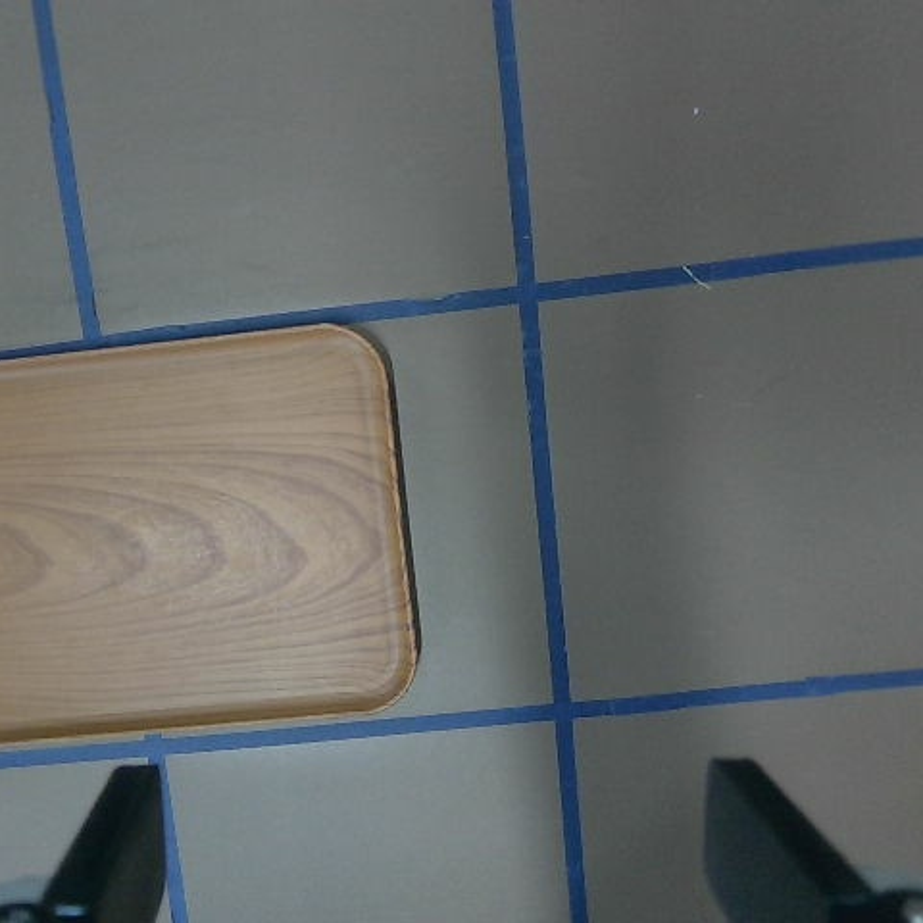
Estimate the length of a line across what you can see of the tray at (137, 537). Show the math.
Real span ≈ 22.3 cm
Edge pixels: (110, 351), (152, 727)
Span in pixels = √((152 - 110)² + (727 - 351)²) = 378 px
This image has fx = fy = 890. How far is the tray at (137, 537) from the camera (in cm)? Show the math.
Depth = focal length · real span / span in pixels = 890 · 22.3 / 378 = 52.5 cm
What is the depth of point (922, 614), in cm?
50.3
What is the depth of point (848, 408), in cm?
48.9
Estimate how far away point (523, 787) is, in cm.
52.8
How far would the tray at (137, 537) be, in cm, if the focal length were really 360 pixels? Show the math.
Depth = focal length · real span / span in pixels = 360 · 22.3 / 378 = 21.2 cm
